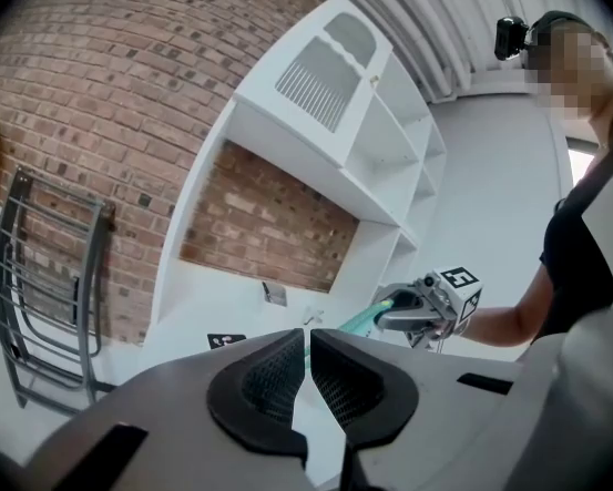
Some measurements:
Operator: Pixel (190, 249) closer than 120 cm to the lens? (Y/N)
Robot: Y.
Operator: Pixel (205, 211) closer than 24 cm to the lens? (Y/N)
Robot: N.
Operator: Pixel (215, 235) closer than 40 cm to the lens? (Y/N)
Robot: N.
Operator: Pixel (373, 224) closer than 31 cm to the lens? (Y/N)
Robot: N.
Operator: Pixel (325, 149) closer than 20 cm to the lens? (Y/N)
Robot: N.
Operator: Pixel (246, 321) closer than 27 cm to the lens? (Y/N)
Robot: N.
